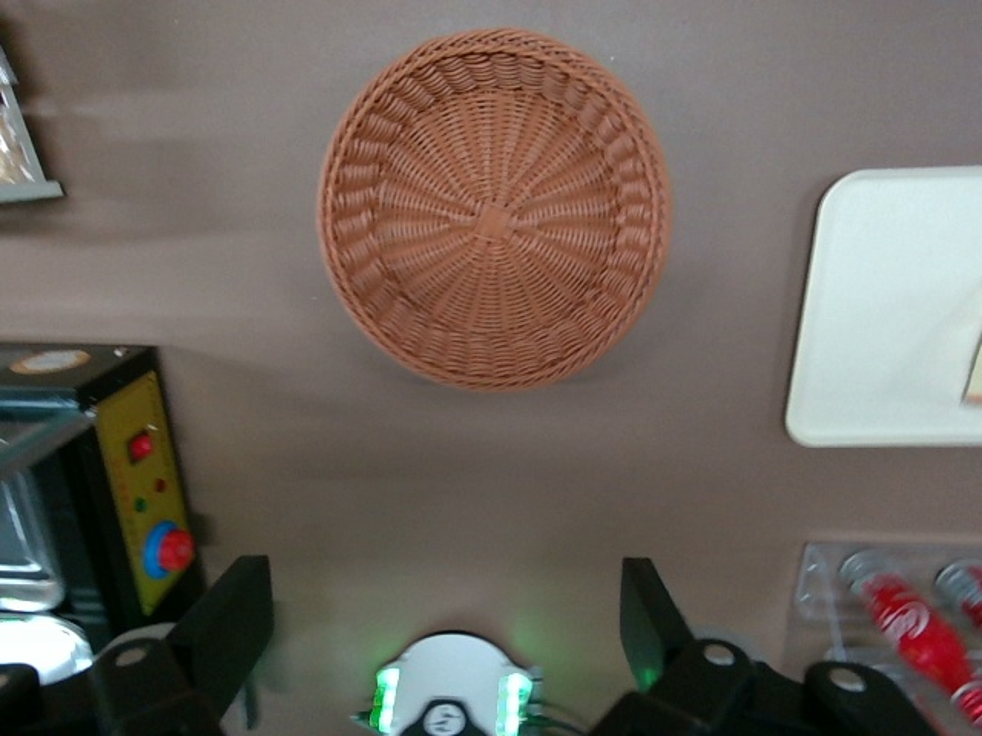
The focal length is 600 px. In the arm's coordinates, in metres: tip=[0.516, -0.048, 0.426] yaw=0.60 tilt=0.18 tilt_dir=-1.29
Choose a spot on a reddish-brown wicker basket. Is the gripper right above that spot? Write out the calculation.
Reddish-brown wicker basket: pixel (496, 213)
Where the gripper would land: (504, 282)
Error right in the image ~ -0.007 m
Error up in the image ~ 0.062 m
Image right, in the arm's axes = (cos(yaw), sin(yaw)) = (cos(0.60), sin(0.60)) = (0.825, 0.565)
Image up, in the arm's axes = (-sin(yaw), cos(yaw)) = (-0.565, 0.825)
Move = error right * image right + error up * image up = -0.007 * (0.825, 0.565) + 0.062 * (-0.565, 0.825) = (-0.041, 0.047) m
Target = tip + move = (0.516, -0.048) + (-0.041, 0.047) = (0.475, -0.001) m
Distance to move = sqrt((-0.041)**2 + 0.047**2) = 0.062 m
Lined up (within 0.02 m)? 0.062 >= 0.02, so no
